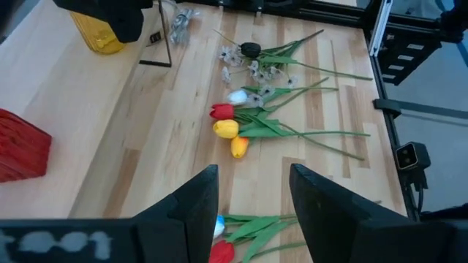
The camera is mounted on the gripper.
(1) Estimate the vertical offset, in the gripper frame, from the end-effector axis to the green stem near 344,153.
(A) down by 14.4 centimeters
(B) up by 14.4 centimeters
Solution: (A)
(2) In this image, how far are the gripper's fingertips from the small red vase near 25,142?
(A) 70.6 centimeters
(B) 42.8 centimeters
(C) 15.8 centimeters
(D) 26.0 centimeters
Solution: (D)
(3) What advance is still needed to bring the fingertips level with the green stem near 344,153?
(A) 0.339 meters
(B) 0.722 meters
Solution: (A)
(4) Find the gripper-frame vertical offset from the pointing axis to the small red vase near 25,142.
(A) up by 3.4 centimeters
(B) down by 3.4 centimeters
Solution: (B)
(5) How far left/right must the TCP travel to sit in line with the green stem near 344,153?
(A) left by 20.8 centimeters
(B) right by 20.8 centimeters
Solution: (B)
